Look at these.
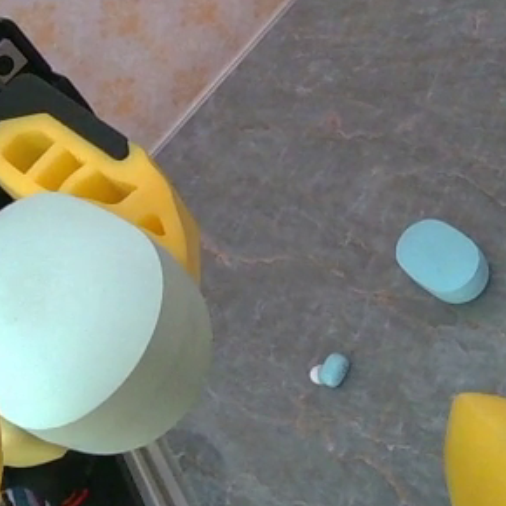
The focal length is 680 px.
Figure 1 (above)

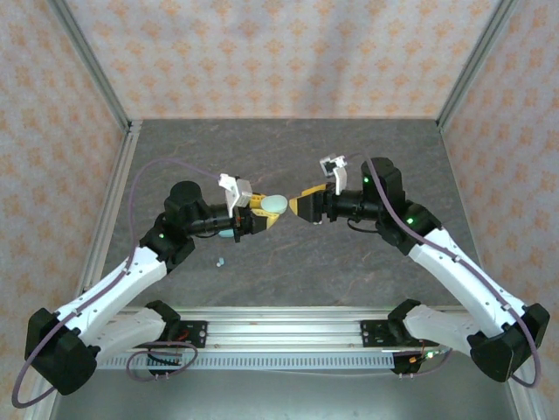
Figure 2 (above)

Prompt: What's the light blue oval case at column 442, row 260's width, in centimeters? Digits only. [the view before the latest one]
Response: 4.2

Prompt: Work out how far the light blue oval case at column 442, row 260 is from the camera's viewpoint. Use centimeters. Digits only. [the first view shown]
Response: 41.5

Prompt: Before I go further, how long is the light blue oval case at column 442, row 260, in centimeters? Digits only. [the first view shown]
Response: 6.2

